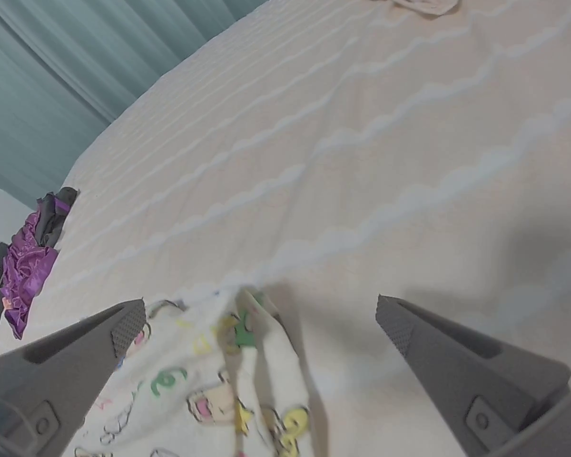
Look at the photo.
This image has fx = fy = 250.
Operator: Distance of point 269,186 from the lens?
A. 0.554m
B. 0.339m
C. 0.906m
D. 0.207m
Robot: D
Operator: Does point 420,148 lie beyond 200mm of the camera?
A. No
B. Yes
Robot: A
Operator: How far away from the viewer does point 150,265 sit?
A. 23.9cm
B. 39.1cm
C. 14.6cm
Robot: A
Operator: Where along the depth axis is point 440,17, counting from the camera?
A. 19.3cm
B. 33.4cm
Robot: A
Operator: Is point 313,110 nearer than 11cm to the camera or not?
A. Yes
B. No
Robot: B
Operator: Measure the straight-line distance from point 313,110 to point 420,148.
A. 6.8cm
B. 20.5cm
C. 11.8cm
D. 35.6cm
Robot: C
